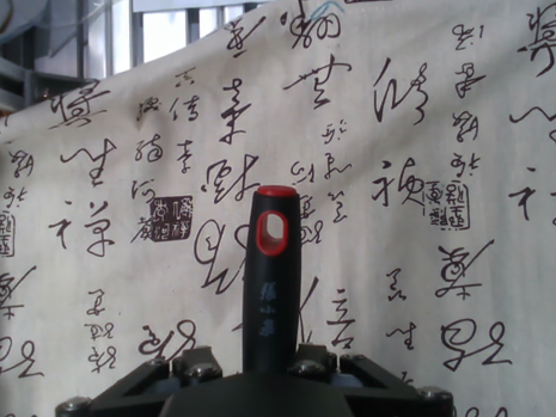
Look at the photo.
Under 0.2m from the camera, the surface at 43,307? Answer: No
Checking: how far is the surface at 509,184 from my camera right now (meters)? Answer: 0.35
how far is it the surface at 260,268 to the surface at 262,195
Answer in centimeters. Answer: 3
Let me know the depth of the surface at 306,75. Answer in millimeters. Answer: 360
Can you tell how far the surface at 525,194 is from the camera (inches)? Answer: 14
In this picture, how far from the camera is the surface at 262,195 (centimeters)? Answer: 23
